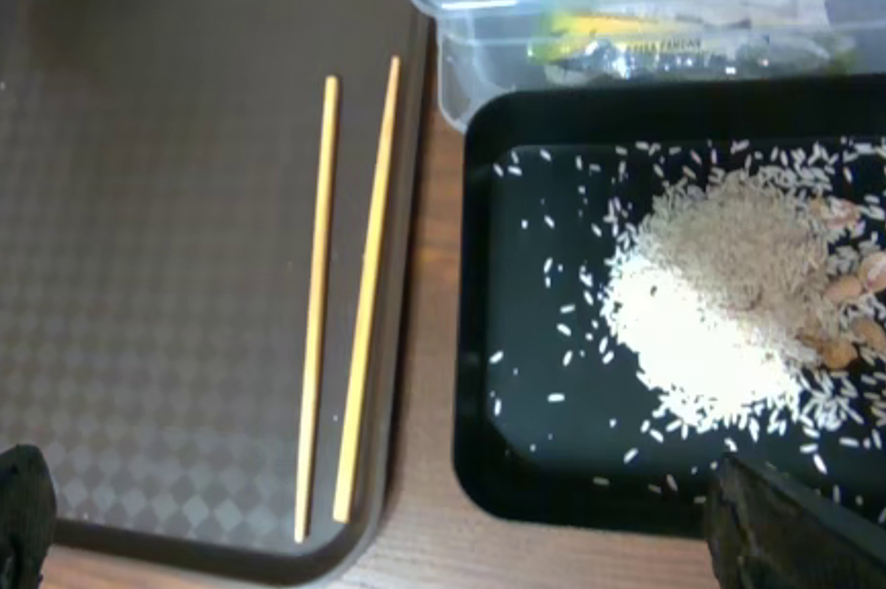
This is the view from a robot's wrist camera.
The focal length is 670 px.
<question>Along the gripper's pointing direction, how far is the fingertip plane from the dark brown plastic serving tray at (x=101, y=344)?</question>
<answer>241 mm</answer>
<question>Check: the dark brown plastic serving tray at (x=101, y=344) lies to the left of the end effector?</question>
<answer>Yep</answer>
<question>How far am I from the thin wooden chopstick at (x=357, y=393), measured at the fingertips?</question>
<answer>225 mm</answer>
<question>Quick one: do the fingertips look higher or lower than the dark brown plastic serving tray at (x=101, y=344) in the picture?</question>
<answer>Lower</answer>
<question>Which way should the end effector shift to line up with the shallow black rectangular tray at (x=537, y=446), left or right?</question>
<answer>Right</answer>
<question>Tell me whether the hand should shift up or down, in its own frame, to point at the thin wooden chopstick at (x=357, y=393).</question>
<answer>Down</answer>
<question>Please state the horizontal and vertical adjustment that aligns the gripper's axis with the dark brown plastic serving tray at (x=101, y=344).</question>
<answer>Left: 150 mm / down: 119 mm</answer>
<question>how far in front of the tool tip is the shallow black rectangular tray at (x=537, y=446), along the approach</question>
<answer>166 mm</answer>
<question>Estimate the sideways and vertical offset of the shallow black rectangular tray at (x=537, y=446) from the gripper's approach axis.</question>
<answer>Right: 74 mm / down: 126 mm</answer>
